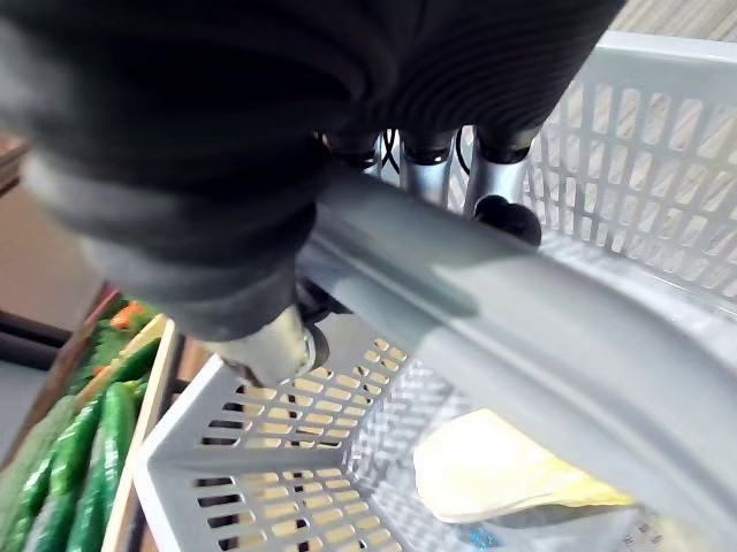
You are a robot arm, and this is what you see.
Measured from the camera, the closer of the point at (329, 404) and the basket handle at pixel (484, 299) is the basket handle at pixel (484, 299).
The point at (587, 298) lies at roughly 2.4 inches from the camera.
Between the point at (272, 346) and the point at (468, 413), the one lying at greater depth is the point at (468, 413).
Depth-wise, of the point at (579, 257) and the point at (200, 219), the nearer is the point at (200, 219).
The camera's distance to the point at (275, 311) comes out to 3.1 inches.
The estimated distance from the basket handle at pixel (484, 299) to the point at (275, 311) is 1.7 inches.
